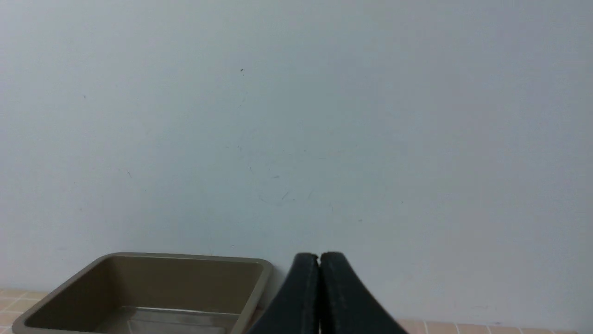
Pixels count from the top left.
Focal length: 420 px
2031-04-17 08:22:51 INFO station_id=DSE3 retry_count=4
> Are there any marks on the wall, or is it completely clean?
The wall is mostly plain, with a few small dark specks and scuffs.
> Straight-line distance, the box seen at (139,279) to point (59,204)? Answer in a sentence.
The straight-line distance between the box seen at (139,279) and point (59,204) is 19 cm.
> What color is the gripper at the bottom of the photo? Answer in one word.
Black
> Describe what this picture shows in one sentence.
A dark gripper reaches up from the bottom edge in front of a plain pale wall, with an open brownish bin to its left.
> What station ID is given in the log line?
The station ID is DSE3.
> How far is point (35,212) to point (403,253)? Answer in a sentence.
Taking depth into account, point (35,212) and point (403,253) are 64 cm apart.
